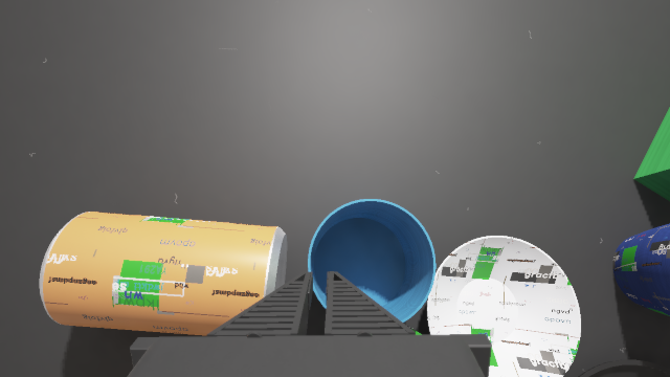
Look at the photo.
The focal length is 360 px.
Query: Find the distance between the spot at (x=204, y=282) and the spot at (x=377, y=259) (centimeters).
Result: 11.6 cm.
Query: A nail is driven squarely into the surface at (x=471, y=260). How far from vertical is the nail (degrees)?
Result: 41 degrees.
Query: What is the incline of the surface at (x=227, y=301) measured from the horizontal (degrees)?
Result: 18 degrees.
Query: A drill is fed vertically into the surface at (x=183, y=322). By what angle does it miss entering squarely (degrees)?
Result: 46 degrees.
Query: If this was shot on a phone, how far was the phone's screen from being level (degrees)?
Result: 13 degrees.
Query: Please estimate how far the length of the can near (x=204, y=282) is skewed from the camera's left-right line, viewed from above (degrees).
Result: 5 degrees.
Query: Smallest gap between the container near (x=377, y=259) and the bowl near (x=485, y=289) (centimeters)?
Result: 1.1 cm.
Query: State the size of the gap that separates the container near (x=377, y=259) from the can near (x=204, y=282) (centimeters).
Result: 1.6 cm.
